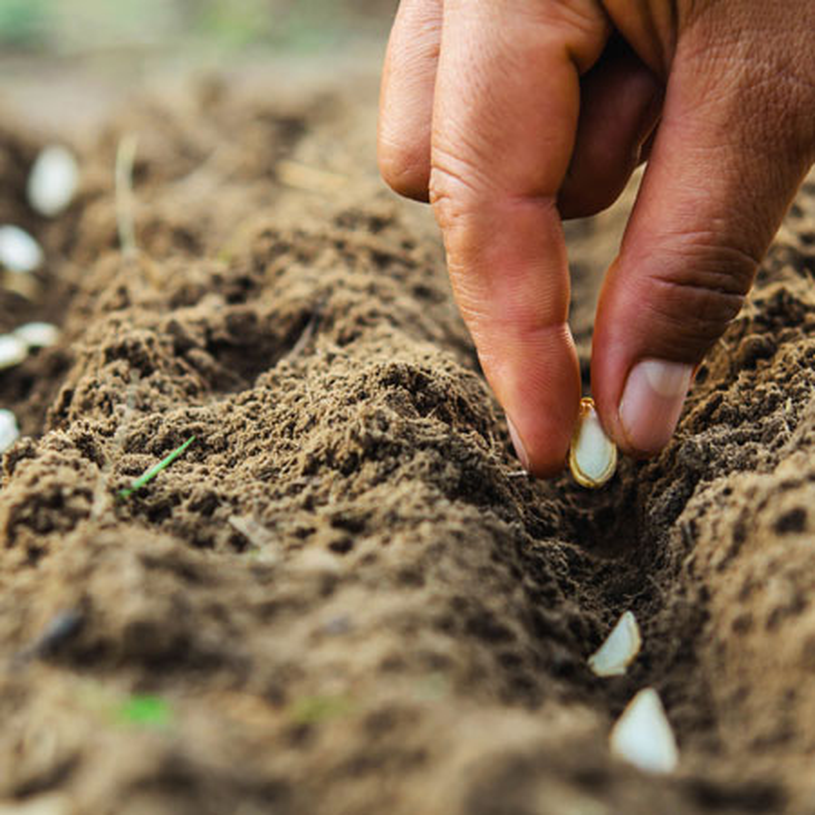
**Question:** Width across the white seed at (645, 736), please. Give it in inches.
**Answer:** 0.4 inches.

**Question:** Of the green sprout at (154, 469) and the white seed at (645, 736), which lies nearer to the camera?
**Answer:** The white seed.

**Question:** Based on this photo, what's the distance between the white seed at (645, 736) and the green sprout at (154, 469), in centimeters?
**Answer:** 10.5 centimeters.

